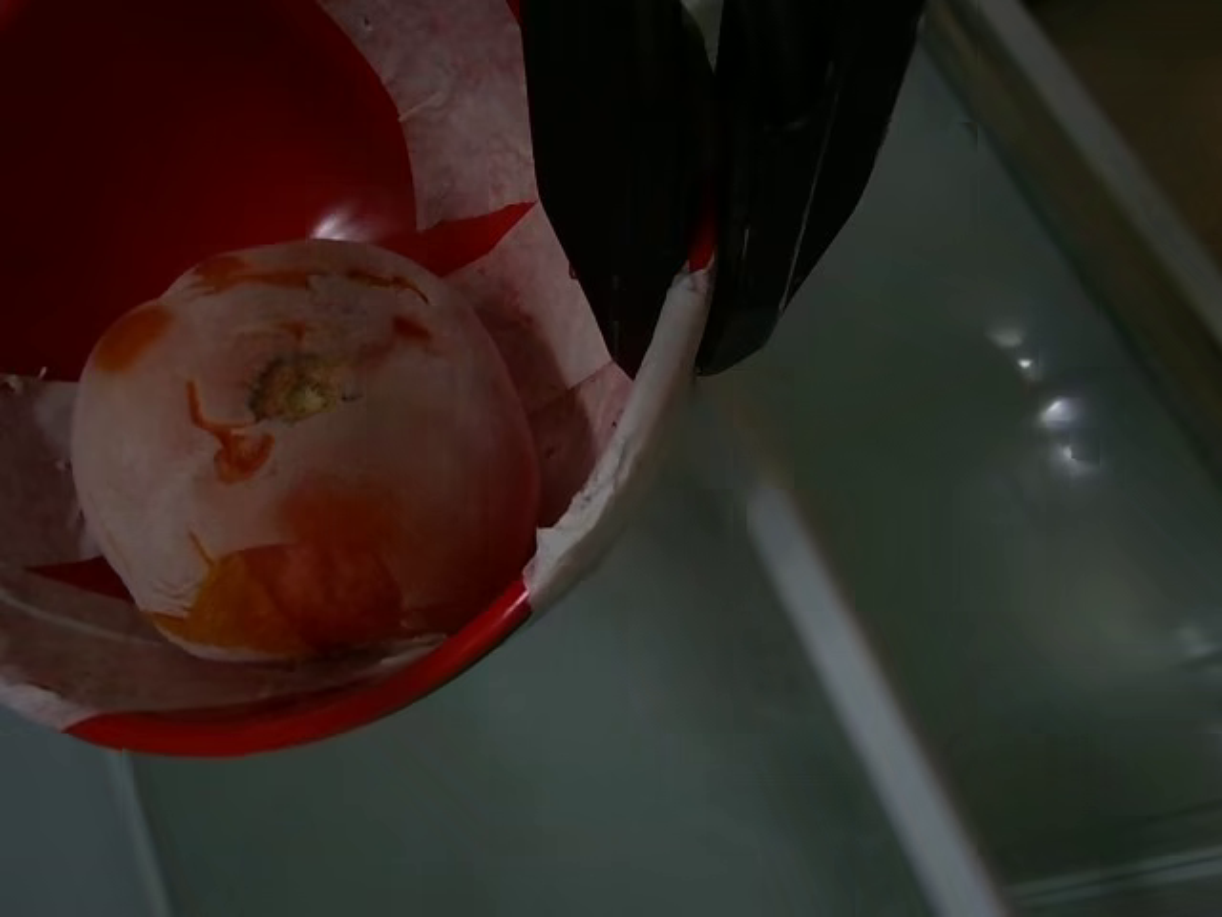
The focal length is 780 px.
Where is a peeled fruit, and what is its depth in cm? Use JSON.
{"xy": [308, 467], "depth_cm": 9.8}
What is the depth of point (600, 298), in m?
0.078
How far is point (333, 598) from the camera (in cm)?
9.8
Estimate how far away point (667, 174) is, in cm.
6.7
